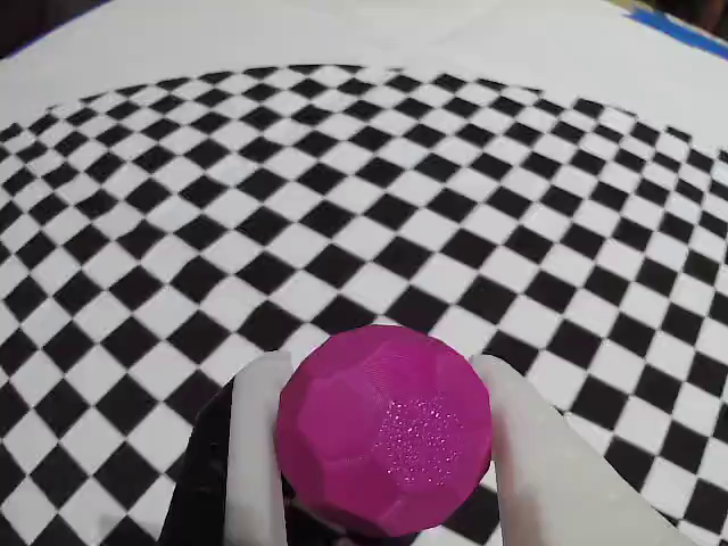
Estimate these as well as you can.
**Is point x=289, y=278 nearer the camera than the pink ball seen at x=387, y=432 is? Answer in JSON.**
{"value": false}

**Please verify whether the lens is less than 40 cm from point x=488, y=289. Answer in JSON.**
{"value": true}

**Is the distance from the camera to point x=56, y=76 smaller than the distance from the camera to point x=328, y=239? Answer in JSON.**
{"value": false}

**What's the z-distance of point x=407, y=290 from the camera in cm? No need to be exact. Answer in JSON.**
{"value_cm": 25}

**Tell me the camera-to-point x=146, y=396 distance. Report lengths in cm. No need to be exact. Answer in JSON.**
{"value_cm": 20}

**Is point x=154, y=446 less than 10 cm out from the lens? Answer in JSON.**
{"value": false}

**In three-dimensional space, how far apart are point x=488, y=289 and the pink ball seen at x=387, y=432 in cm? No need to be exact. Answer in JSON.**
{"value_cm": 17}

